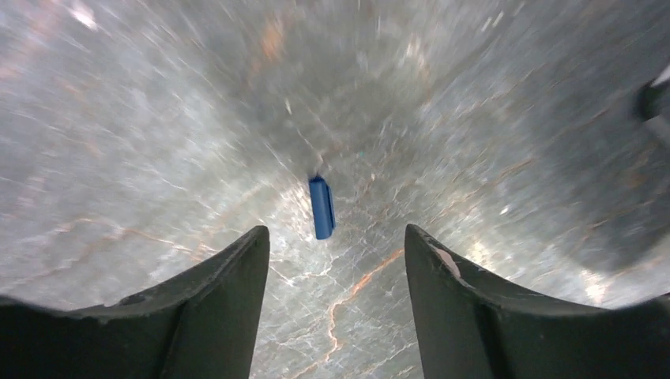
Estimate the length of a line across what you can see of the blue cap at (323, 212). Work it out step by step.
Actual size ≈ 4.6 cm
Edge pixels: (317, 174), (327, 238)
Size in pixels = √((327 - 317)² + (238 - 174)²) = 65 px
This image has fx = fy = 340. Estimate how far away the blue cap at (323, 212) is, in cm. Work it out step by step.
Distance = focal length × actual size / size in pixels = 340 × 4.6 / 65 = 24.1 cm
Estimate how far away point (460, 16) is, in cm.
19.9
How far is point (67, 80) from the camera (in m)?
0.185
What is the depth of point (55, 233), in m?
0.217
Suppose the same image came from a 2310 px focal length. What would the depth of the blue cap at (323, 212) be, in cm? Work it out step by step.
Distance = focal length × actual size / size in pixels = 2310 × 4.6 / 65 = 163.5 cm
